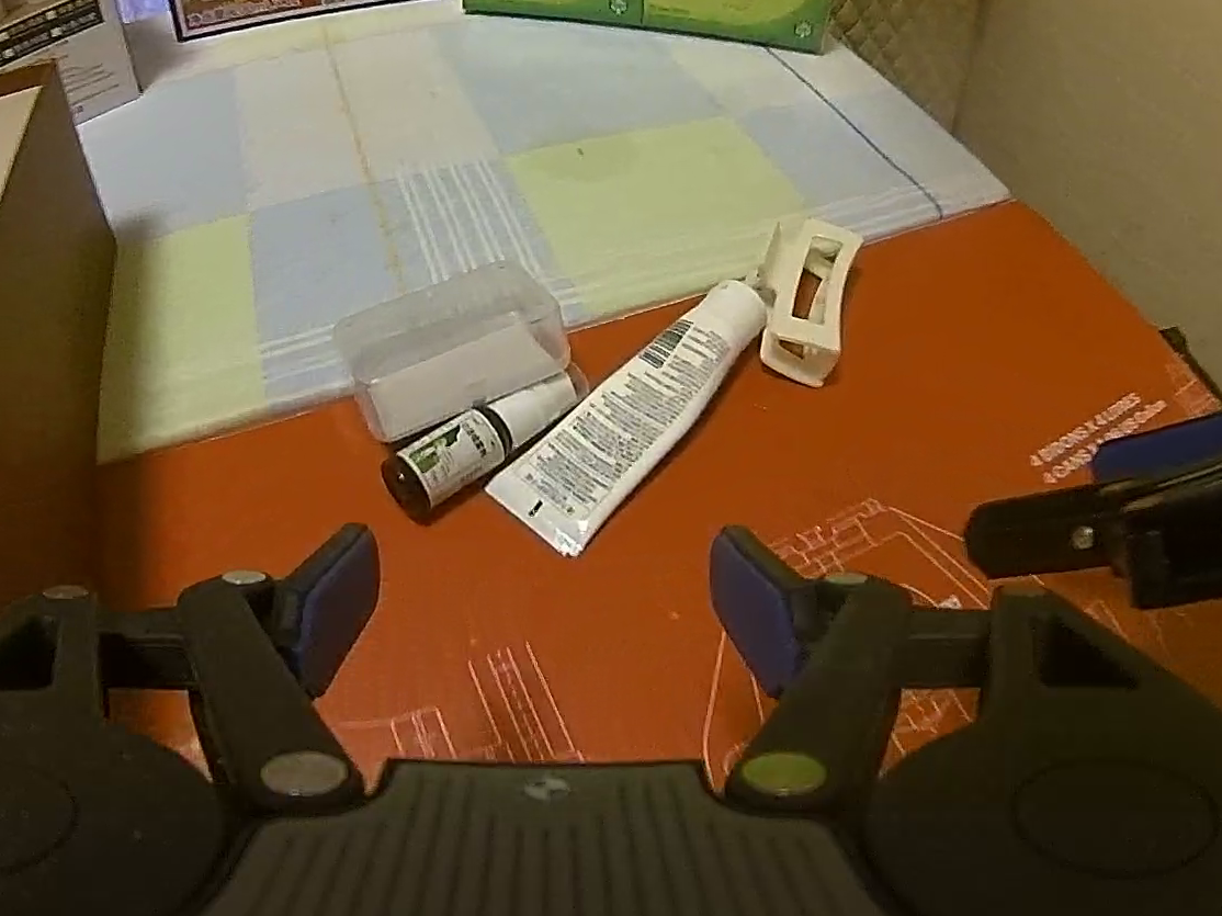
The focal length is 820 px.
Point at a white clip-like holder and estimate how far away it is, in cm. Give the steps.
Position in the image: (806, 304)
Endpoints: (758, 292), (841, 308)
Size in pixels = sqrt((841 - 758)**2 + (308 - 292)**2) = 85 px
True size ~ 3.8 cm
Distance from the camera = focal length * true size / size in pixels = 820 * 3.8 / 85 = 36.7 cm
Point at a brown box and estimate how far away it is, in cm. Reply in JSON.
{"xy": [18, 348], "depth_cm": 24.6}
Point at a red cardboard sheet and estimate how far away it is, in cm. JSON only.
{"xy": [949, 348], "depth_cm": 36.5}
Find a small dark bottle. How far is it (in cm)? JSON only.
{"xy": [473, 452], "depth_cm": 30.2}
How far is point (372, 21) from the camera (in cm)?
57.3
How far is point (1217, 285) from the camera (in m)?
0.692
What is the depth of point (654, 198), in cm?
43.4
